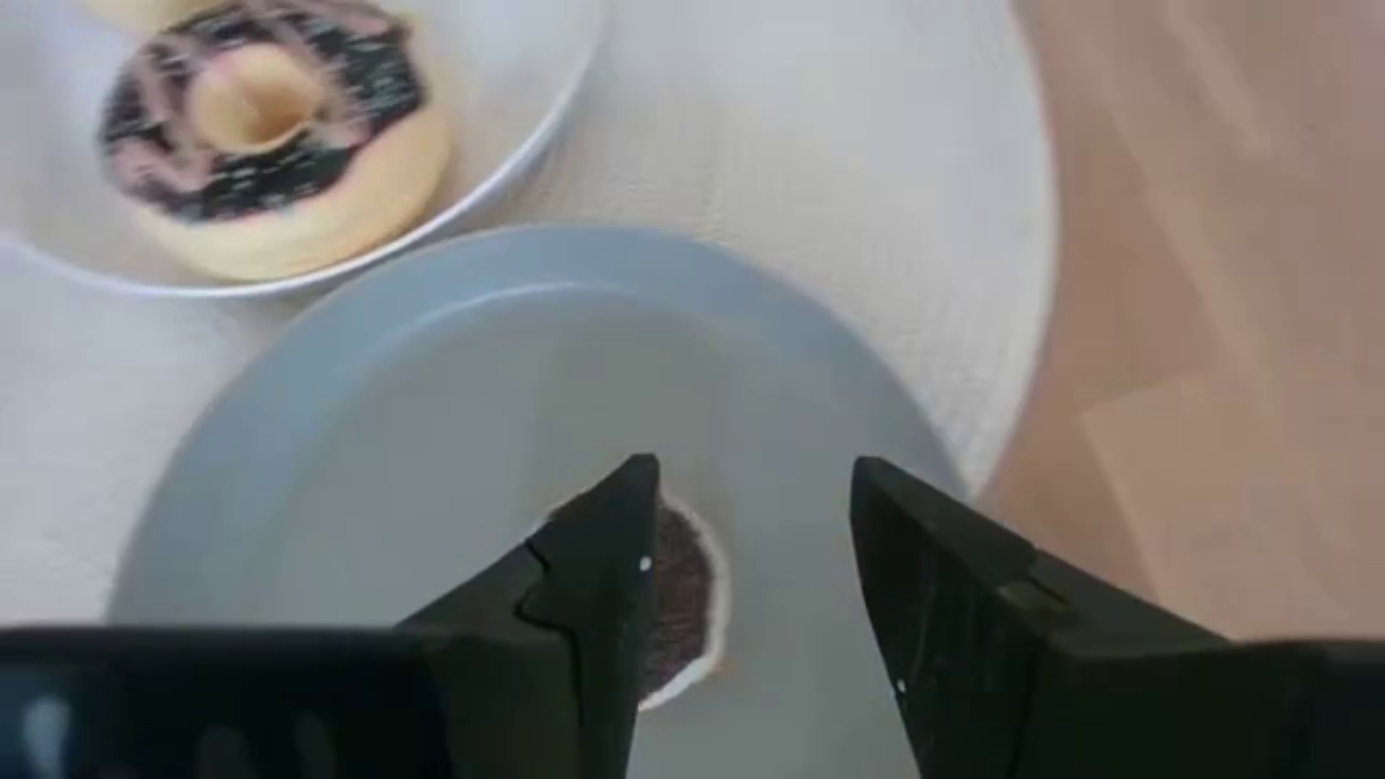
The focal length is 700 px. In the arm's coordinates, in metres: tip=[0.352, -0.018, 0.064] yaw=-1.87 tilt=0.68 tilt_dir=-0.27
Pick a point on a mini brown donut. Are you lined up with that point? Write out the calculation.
Mini brown donut: at (682, 600)
Going straight down, the gripper lands at: (740, 547)
Offset right in the picture ≈ -0.014 m
Offset up in the picture ≈ -0.013 m
Picture right, in the arm's axes = (cos(yaw), sin(yaw)) = (cos(-1.87), sin(-1.87)) = (-0.295, -0.956)
Picture up, in the arm's axes = (-sin(yaw), cos(yaw)) = (0.956, -0.295)
Move = offset right × picture right + offset up × picture up = -0.014 × (-0.295, -0.956) + (-0.013) × (0.956, -0.295) = (-0.008, 0.017) m
Target = tip + move = (0.352, -0.018) + (-0.008, 0.017) = (0.344, -0.001) m
Length of the move = √((-0.008)² + 0.017²) = 0.019 m
Lined up (within 0.02 m)? 0.019 < 0.02, so yes
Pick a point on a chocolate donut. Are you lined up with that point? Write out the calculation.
Chocolate donut: at (256, 120)
Going straight down, the gripper lands at: (740, 547)
Offset right in the picture ≈ -0.120 m
Offset up in the picture ≈ 0.101 m
Picture right, in the arm's axes = (cos(yaw), sin(yaw)) = (cos(-1.87), sin(-1.87)) = (-0.295, -0.956)
Picture up, in the arm's axes = (-sin(yaw), cos(yaw)) = (0.956, -0.295)
Move = offset right × picture right + offset up × picture up = -0.120 × (-0.295, -0.956) + 0.101 × (0.956, -0.295) = (0.132, 0.085) m
Target = tip + move = (0.352, -0.018) + (0.132, 0.085) = (0.484, 0.067) m
Length of the move = √(0.132² + 0.085²) = 0.157 m
Lined up (within 0.02 m)? 0.157 ≥ 0.02, so no
